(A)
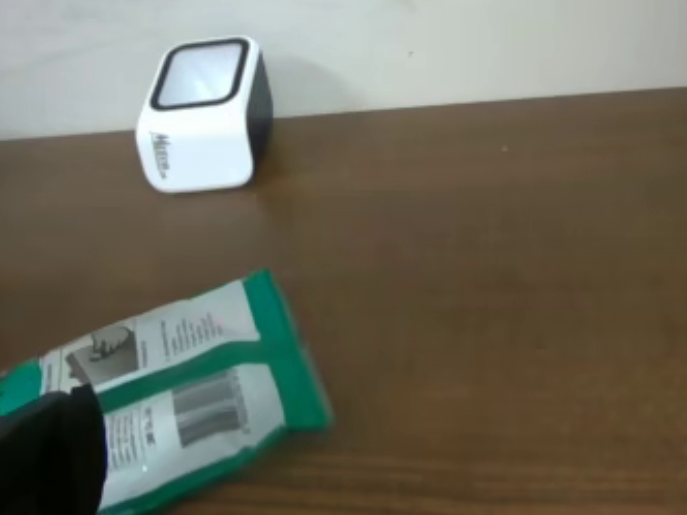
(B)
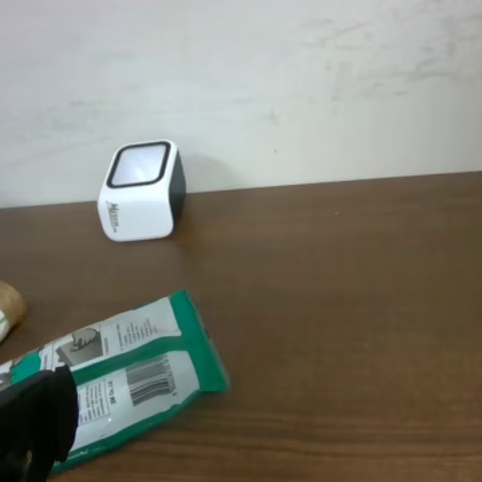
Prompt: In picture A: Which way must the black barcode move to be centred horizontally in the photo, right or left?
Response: Right.

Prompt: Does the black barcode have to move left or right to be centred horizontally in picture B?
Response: Right.

